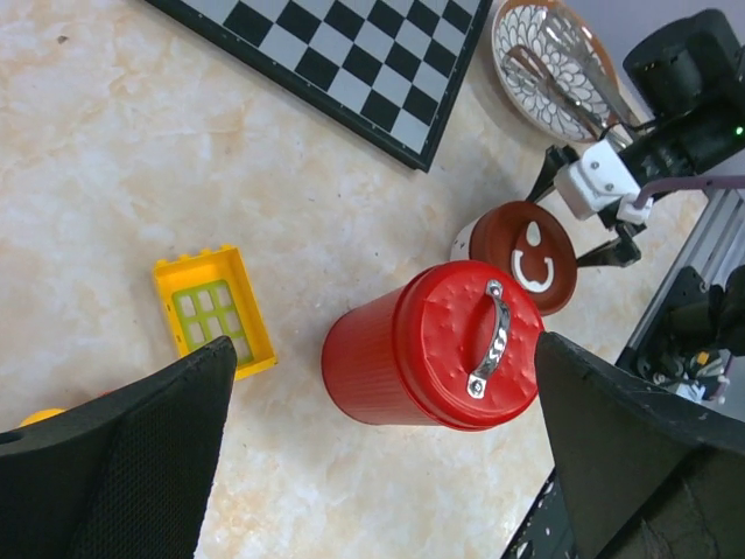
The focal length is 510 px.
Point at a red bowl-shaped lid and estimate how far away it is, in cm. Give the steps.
Pixel: (447, 308)
Edge pixels: (459, 429), (474, 261)
Span in pixels = √((474 − 459)² + (429 − 261)²) = 169 px
True span ≈ 10.4 cm
Depth = focal length × true span / span in pixels = 510 × 10.4 / 169 = 31.4 cm
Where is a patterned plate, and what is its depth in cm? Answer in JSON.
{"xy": [563, 125], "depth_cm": 59.8}
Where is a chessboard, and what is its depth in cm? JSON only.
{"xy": [367, 57], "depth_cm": 50.3}
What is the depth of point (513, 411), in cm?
30.7
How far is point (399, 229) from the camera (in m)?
0.50
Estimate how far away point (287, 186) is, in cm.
45.3
